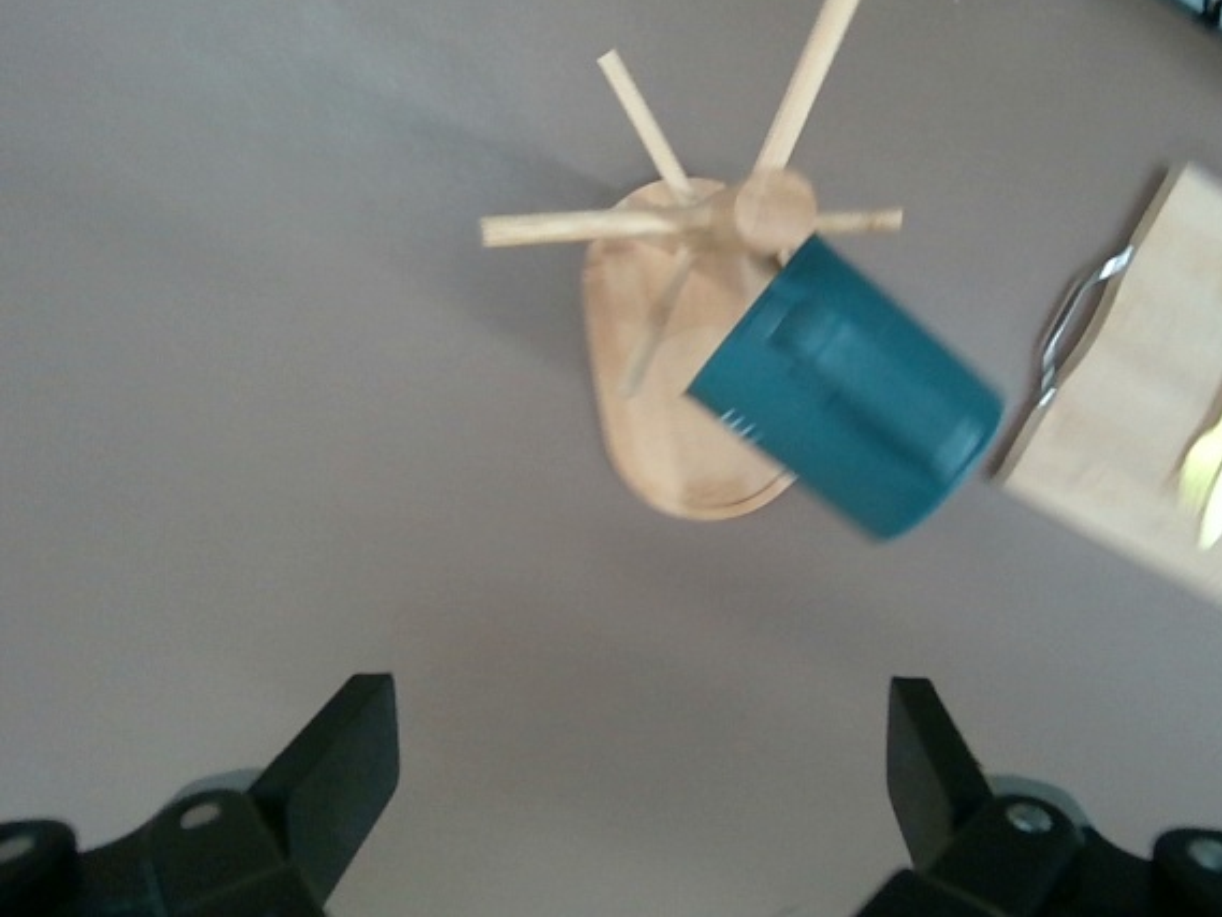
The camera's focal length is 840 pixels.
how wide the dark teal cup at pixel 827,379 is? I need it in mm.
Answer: Roughly 90mm.
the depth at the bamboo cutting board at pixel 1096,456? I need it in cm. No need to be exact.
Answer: It's roughly 57cm from the lens.
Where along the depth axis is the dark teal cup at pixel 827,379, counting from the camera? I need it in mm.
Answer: Estimated at 273mm.
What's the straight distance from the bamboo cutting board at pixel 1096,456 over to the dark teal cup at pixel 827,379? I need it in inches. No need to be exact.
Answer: It's about 15in.
